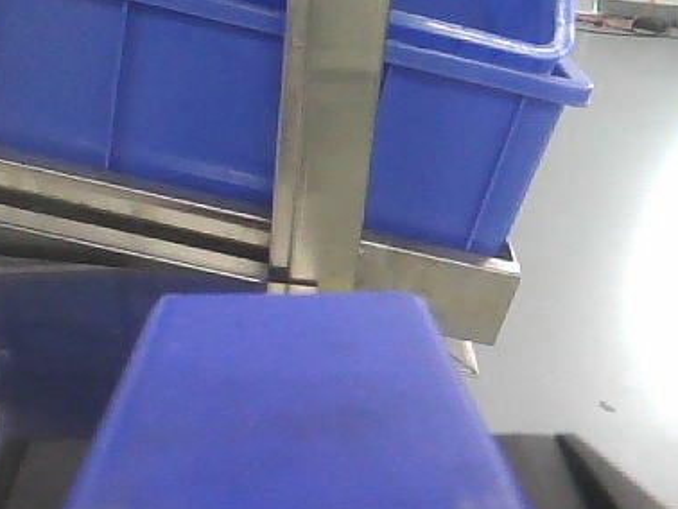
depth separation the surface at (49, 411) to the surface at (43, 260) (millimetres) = 145
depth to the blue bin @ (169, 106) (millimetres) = 641
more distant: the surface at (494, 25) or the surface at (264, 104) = surface at (494, 25)
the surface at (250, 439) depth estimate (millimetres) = 84
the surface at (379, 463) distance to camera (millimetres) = 80
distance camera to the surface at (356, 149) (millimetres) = 574
